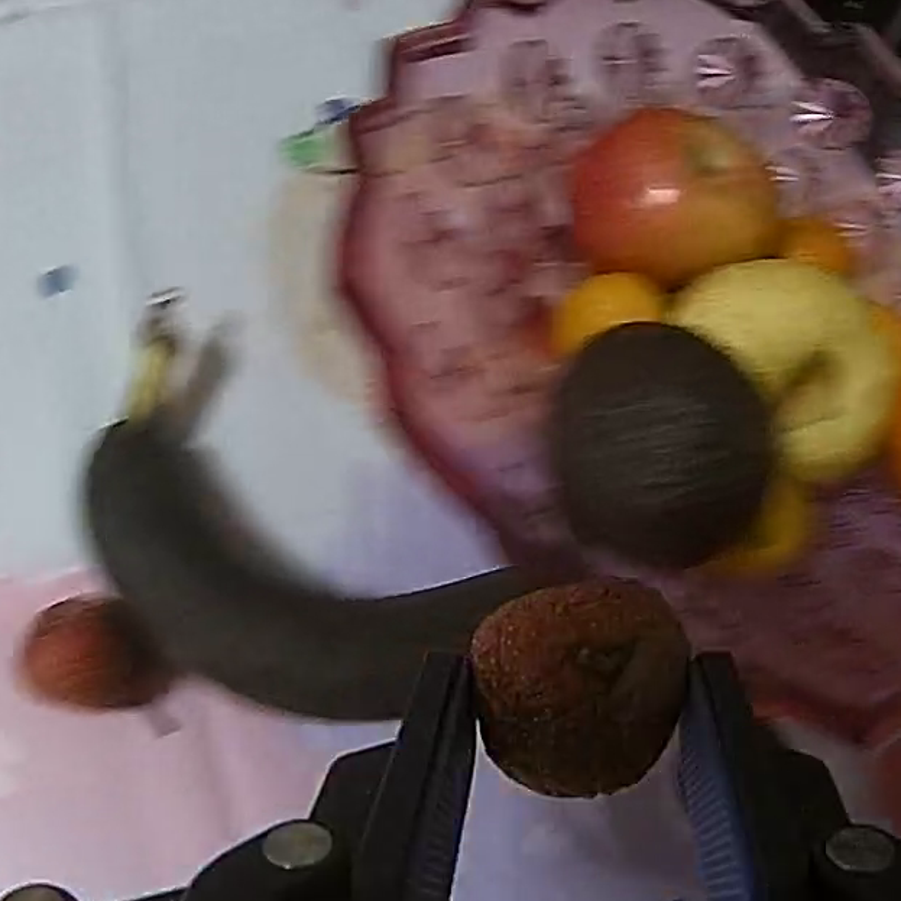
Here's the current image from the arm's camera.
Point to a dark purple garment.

This image doesn't seem to have a dark purple garment in it.

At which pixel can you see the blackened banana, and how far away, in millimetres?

(223, 548), 212 mm

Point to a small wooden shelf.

I can't answer that: there isn't a small wooden shelf in the photo.

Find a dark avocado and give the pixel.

(660, 443)

